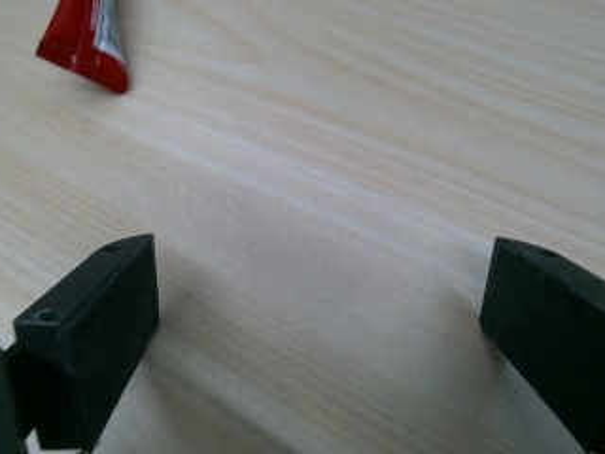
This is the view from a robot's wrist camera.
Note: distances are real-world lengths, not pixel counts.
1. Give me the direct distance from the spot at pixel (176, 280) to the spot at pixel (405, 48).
Best guess: 4.6 inches.
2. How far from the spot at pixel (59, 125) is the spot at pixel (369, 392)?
About 4.8 inches, straight-line.
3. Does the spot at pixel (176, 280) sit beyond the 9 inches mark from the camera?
no
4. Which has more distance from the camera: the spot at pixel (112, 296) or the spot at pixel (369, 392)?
The spot at pixel (369, 392) is deeper.
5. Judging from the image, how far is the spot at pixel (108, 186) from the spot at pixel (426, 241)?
Looks like 3.7 inches.
